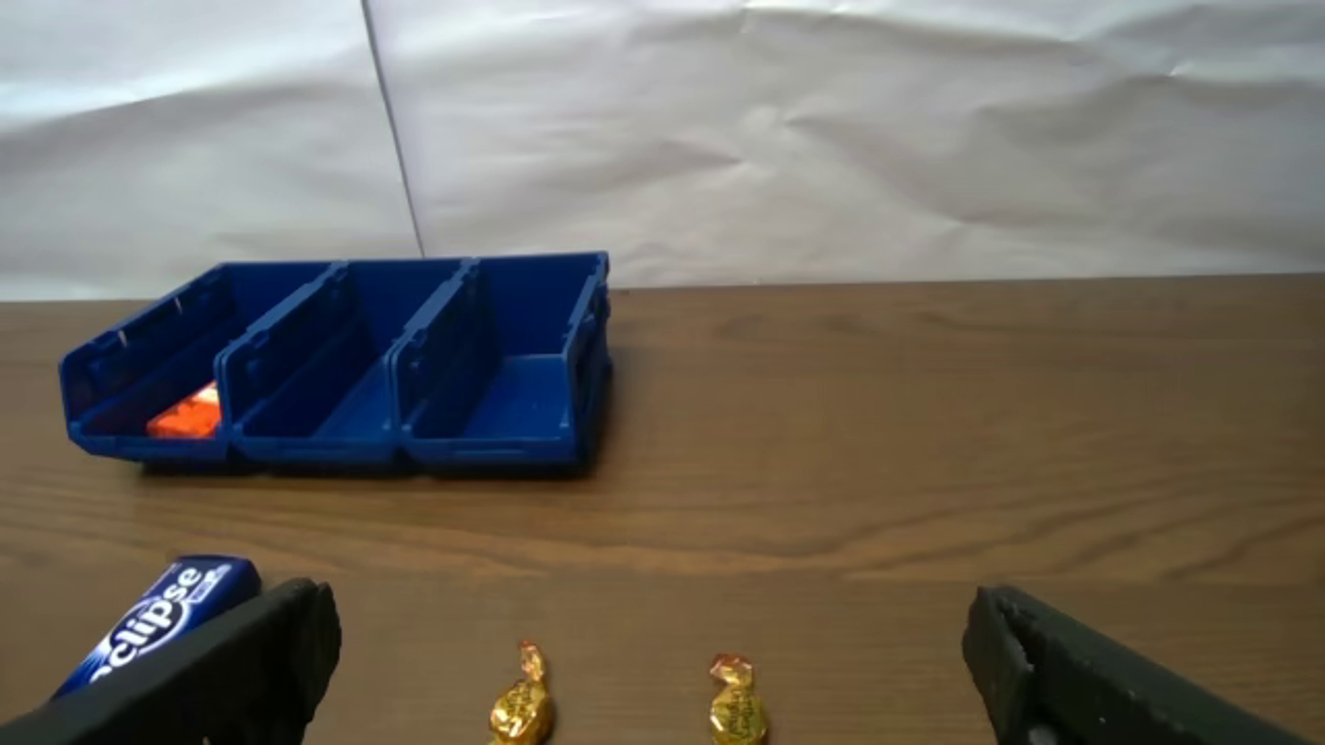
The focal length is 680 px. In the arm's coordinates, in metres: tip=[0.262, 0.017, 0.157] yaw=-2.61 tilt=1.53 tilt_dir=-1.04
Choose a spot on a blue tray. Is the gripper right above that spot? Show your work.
Blue tray: at (334, 383)
Spot straight below the gripper: below the picture
Error right in the picture ≈ -0.238 m
Error up in the picture ≈ 0.322 m
Picture right, in the arm's axes = (cos(yaw), sin(yaw)) = (cos(-2.61), sin(-2.61)) = (-0.862, -0.507)
Picture up, in the arm's axes = (-sin(yaw), cos(yaw)) = (0.507, -0.862)
Move = error right * picture right + error up * picture up = -0.238 * (-0.862, -0.507) + 0.322 * (0.507, -0.862) = (0.368, -0.157) m
Goal = tip + move = (0.262, 0.017) + (0.368, -0.157) = (0.630, -0.140) m
Length of the move = sqrt(0.368^2 + (-0.157)^2) = 0.400 m
Lined up (within 0.02 m)? 0.400 >= 0.02, so no
